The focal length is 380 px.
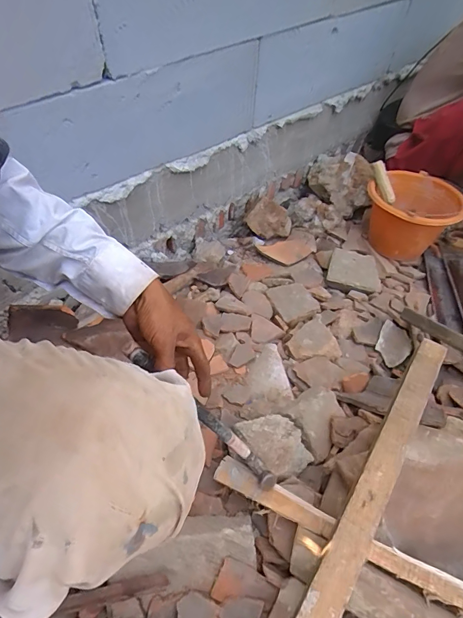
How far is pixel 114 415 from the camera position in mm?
187

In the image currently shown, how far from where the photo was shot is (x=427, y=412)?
66.8 cm

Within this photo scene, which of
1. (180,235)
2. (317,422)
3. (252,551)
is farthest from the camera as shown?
(180,235)

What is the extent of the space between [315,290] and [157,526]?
0.86 meters

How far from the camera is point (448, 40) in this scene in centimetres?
106.5

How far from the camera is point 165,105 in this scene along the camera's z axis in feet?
2.54

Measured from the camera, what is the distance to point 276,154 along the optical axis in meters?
1.12

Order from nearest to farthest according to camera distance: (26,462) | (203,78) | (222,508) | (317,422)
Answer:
(26,462) → (222,508) → (317,422) → (203,78)

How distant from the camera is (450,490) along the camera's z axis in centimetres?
53.7

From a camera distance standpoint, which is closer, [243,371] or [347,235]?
[243,371]

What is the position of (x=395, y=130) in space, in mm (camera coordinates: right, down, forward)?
(557, -605, 1284)

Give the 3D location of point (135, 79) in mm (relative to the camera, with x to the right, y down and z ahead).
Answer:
(-176, -418, 693)

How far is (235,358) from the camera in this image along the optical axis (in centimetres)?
79.3

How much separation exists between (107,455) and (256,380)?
0.60 metres

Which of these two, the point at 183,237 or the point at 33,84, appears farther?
the point at 183,237

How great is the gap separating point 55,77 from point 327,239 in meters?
0.82

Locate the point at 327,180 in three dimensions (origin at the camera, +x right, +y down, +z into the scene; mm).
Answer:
(306, -411, 1213)

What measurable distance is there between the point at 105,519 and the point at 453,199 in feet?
3.82

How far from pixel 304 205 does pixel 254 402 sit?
0.75m

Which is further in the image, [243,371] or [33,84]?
[243,371]

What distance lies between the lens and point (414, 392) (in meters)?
0.53

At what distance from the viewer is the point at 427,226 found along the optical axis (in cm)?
96.8

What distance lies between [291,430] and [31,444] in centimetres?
50.3
